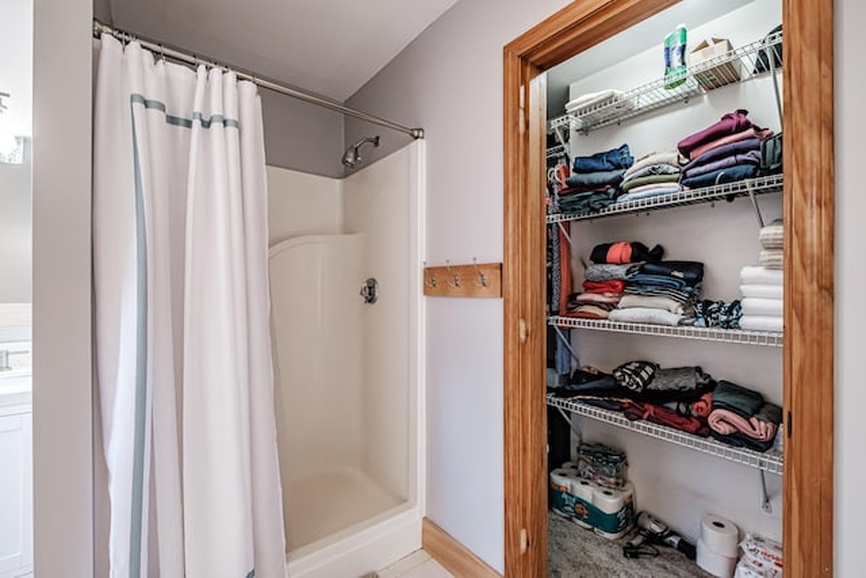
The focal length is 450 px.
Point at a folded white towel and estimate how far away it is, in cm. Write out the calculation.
Position in the image: (646, 316)
Endpoints: (609, 314), (682, 318)
Size in the image = √((682 − 609)² + (318 − 314)²) = 73 px
Actual size ≈ 28.7 cm
Depth = focal length × actual size ÷ size in the image = 450 × 28.7 ÷ 73 = 176.9 cm
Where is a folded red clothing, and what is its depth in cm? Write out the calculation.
Position in the image: (666, 417)
Endpoints: (625, 406), (708, 429)
Size in the image = √((708 − 625)² + (429 − 406)²) = 86 px
Actual size ≈ 32.9 cm
Depth = focal length × actual size ÷ size in the image = 450 × 32.9 ÷ 86 = 172.2 cm
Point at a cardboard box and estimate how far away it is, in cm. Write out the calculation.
Position in the image: (716, 71)
Endpoints: (701, 42), (725, 83)
Size in the image = √((725 − 701)² + (83 − 42)²) = 48 px
Actual size ≈ 18.2 cm
Depth = focal length × actual size ÷ size in the image = 450 × 18.2 ÷ 48 = 170.6 cm
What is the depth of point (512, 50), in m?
1.582
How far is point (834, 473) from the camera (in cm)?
102.1
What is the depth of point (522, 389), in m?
1.570
